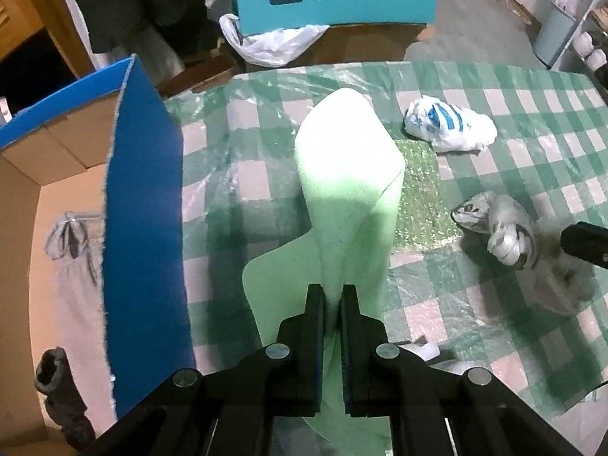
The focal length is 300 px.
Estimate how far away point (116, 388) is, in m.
0.087
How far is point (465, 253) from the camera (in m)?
0.242
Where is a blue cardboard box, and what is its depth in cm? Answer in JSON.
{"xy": [145, 179], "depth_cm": 17.0}
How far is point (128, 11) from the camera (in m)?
0.329
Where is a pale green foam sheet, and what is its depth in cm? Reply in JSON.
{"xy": [350, 159], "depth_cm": 11.8}
